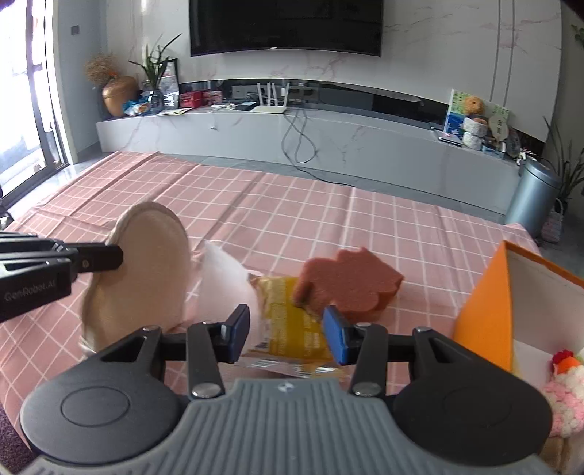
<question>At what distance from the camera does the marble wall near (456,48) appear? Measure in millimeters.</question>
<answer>The marble wall near (456,48) lies at roughly 999mm from the camera.</answer>
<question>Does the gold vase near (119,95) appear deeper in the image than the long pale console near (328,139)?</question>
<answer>Yes</answer>
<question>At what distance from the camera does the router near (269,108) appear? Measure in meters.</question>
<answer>From the lens, the router near (269,108) is about 1.467m away.</answer>
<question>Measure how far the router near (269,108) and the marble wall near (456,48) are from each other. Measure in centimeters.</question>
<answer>The marble wall near (456,48) lies at a distance from the router near (269,108) of about 117.6cm.</answer>
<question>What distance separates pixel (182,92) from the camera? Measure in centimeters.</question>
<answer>The estimated depth of pixel (182,92) from the camera is 171.8cm.</answer>
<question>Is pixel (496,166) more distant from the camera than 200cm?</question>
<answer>No</answer>
